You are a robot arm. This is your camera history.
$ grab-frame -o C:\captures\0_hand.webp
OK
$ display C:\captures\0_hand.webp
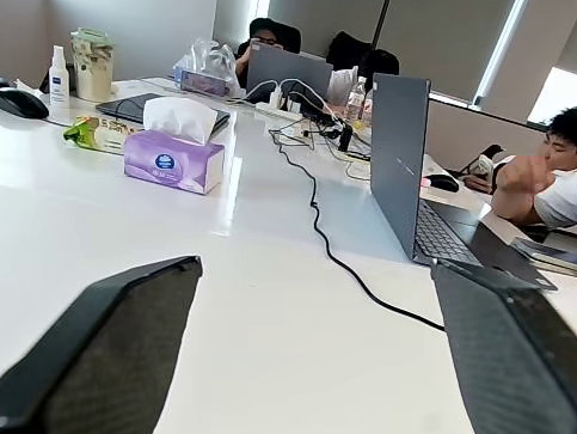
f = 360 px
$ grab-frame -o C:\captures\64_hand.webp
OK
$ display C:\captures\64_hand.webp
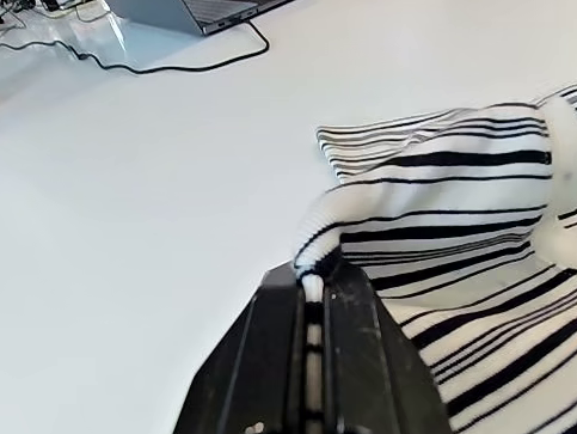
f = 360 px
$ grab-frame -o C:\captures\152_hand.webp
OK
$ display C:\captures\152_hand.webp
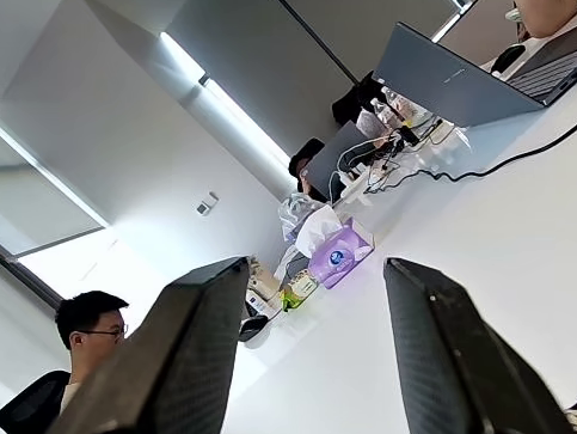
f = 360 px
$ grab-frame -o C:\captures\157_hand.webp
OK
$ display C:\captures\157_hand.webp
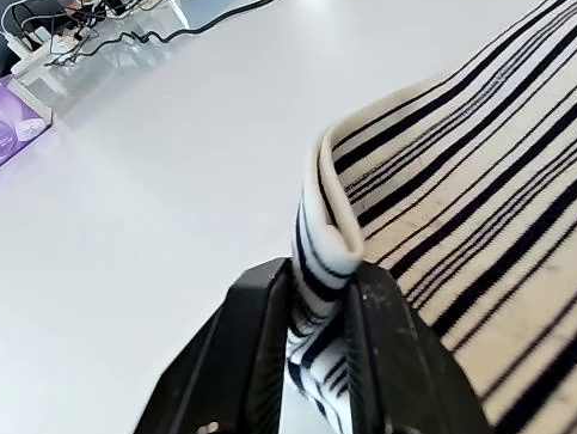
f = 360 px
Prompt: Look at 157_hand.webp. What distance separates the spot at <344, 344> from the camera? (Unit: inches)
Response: 3.6 inches

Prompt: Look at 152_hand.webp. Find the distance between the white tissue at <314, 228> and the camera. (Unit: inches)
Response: 27.6 inches

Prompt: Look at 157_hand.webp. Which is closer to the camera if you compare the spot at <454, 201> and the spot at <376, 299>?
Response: the spot at <376, 299>

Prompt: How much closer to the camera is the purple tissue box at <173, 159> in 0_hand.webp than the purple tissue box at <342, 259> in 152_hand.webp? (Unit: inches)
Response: 3.9 inches

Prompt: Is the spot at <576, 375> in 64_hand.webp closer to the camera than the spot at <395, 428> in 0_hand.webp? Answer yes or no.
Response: yes

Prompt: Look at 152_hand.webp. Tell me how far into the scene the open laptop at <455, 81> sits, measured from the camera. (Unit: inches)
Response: 22.6 inches

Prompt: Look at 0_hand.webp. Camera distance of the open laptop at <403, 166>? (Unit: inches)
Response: 20.6 inches

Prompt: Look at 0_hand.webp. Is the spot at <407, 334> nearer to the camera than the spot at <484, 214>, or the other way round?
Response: the spot at <407, 334>

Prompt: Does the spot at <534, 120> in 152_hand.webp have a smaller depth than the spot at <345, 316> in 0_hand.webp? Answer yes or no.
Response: no

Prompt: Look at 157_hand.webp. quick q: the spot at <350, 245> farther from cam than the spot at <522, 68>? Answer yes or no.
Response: no

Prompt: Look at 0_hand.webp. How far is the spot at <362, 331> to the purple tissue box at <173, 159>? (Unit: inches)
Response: 14.6 inches

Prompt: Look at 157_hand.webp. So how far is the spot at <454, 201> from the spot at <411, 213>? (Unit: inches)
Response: 0.6 inches

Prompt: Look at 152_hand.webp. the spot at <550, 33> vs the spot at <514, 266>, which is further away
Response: the spot at <550, 33>

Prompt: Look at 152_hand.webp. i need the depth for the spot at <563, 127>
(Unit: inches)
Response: 16.2 inches

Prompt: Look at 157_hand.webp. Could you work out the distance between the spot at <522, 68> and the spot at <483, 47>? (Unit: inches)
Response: 1.0 inches

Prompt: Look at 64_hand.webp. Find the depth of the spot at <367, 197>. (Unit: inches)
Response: 3.6 inches

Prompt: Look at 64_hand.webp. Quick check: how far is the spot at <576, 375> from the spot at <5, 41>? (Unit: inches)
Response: 43.6 inches

